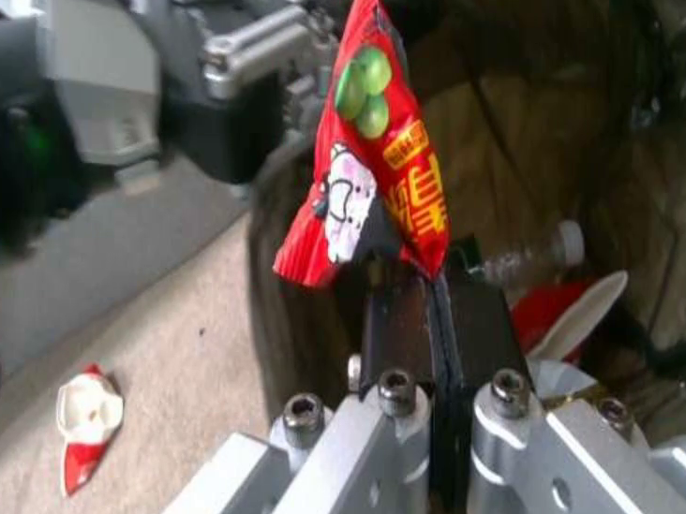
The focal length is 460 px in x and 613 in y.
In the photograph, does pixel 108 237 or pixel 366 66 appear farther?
pixel 108 237

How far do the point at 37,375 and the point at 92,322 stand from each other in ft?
0.49

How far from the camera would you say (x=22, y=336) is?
3.136 feet

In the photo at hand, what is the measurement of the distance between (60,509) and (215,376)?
320 millimetres

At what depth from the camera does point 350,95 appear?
0.12 m

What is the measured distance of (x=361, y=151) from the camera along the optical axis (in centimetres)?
12.4

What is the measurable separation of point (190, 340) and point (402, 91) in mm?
762

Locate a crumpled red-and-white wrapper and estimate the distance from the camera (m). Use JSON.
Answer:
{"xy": [85, 426], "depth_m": 0.808}

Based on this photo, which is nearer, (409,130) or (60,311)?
(409,130)

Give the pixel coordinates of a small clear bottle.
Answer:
[535,257]

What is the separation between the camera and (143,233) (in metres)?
0.87

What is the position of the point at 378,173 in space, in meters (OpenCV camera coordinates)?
(0.010, -0.017, 0.126)

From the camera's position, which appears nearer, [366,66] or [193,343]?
[366,66]

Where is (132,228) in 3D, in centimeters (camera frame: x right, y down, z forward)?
(-37.5, -3.7, 85.9)

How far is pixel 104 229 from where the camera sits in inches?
33.41

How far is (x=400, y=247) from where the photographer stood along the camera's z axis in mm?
129

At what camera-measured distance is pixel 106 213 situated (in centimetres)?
82.7

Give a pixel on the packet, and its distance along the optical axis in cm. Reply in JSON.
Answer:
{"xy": [370, 173], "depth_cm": 12.2}

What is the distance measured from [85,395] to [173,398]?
0.17 meters

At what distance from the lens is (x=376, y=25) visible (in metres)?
0.12
